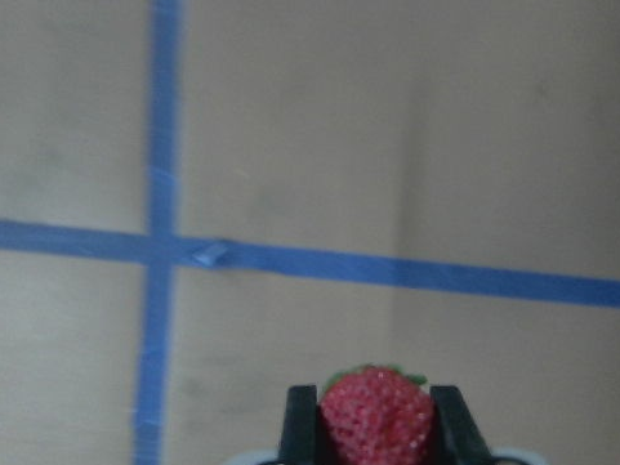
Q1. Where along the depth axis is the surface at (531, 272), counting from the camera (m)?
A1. That's 0.229 metres.

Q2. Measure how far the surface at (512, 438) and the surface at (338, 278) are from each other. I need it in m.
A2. It comes to 0.095 metres.

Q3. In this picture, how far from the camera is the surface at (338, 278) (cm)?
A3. About 22.8 centimetres from the camera.

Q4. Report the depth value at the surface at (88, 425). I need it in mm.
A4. Estimated at 235 millimetres.

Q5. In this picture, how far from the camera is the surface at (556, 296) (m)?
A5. Around 0.230 metres.

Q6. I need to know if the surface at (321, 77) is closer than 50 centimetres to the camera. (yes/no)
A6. Yes

